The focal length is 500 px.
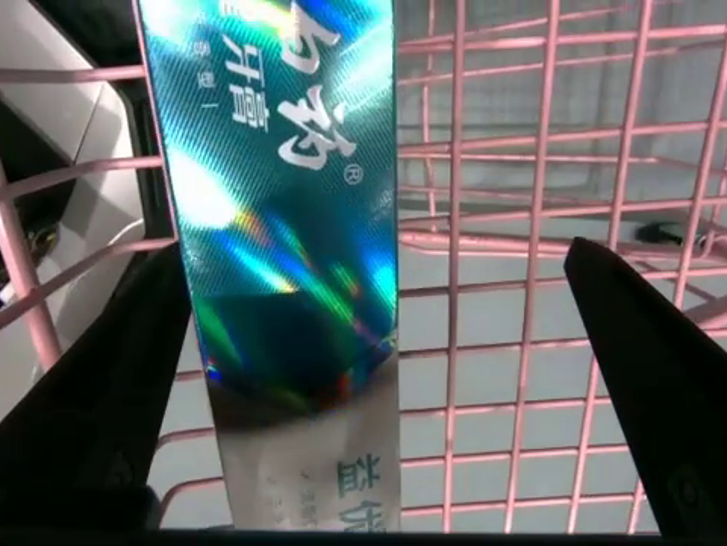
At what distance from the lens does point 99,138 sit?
50.5 centimetres

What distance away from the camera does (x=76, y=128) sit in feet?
1.642

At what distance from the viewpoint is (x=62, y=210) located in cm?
54.2

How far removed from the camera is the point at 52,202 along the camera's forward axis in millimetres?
542

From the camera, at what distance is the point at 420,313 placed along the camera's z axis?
81.2cm

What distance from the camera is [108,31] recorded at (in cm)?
55.4

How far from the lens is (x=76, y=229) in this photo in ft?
1.781

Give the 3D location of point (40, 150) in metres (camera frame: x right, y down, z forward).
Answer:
(-0.346, -0.130, 0.510)

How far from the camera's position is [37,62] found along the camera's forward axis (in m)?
0.481

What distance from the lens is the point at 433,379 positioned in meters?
0.834
